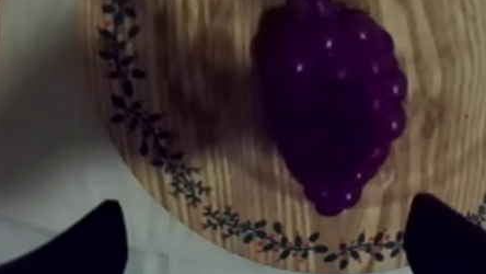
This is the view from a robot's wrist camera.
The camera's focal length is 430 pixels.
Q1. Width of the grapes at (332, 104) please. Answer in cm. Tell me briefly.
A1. The span of the grapes at (332, 104) from edge to edge is 8.7 cm.

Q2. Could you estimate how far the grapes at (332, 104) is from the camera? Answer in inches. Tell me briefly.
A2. In camera coordinates, the grapes at (332, 104) has a depth of 9.1 in.

